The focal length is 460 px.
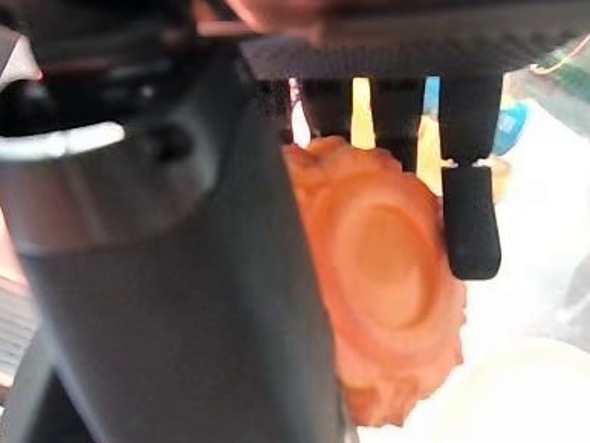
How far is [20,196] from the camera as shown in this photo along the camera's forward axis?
0.167 ft

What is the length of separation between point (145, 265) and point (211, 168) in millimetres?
13

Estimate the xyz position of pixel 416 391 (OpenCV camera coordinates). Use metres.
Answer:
(0.029, 0.041, 0.109)

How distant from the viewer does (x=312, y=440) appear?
0.076 meters

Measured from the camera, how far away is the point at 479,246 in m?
0.117

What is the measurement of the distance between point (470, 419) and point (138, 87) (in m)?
0.338

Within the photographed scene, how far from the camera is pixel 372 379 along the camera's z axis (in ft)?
0.338

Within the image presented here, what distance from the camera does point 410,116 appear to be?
13.1 cm

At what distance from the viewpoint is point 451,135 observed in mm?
119

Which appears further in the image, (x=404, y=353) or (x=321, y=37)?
(x=404, y=353)

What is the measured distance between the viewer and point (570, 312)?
303mm

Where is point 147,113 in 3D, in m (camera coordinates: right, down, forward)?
(-0.015, -0.011, 0.049)

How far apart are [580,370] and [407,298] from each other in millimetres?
205

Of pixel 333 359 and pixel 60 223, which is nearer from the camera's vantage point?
pixel 60 223

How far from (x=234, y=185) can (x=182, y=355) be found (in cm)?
2.3

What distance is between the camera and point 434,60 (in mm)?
64

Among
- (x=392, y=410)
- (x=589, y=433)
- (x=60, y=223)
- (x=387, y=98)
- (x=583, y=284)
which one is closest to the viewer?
(x=60, y=223)

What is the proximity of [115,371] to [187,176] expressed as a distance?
0.027 meters

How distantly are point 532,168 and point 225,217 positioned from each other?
0.428 m

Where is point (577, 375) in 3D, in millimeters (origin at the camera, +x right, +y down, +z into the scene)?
(160, 87, 249)

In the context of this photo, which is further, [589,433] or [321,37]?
[589,433]

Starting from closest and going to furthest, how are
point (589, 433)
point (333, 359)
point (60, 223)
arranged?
point (60, 223) → point (333, 359) → point (589, 433)

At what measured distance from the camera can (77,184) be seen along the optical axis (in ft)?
0.161
